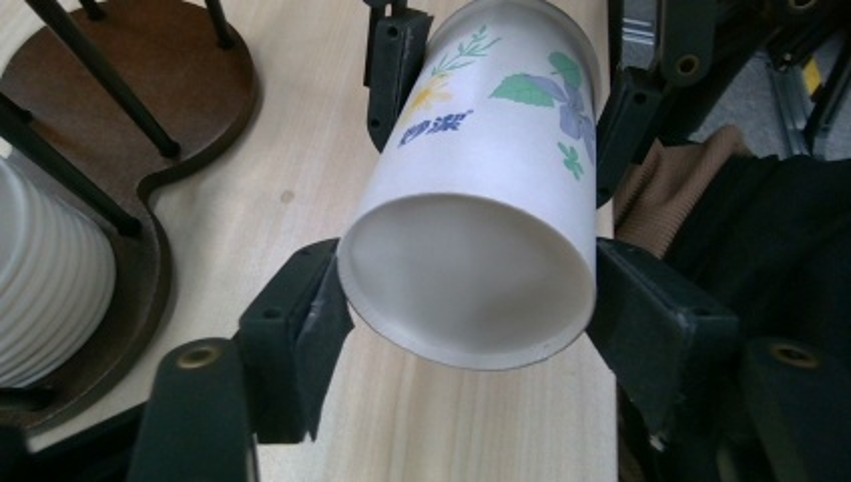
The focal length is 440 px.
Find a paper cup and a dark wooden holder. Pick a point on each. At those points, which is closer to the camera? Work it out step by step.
Paper cup: pixel (468, 242), depth ≈ 8.2 cm
Dark wooden holder: pixel (189, 77), depth ≈ 20.2 cm
Depths: 8.2 < 20.2
Answer: paper cup
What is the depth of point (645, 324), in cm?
7.0
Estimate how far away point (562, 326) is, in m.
0.085
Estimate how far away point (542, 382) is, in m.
0.172
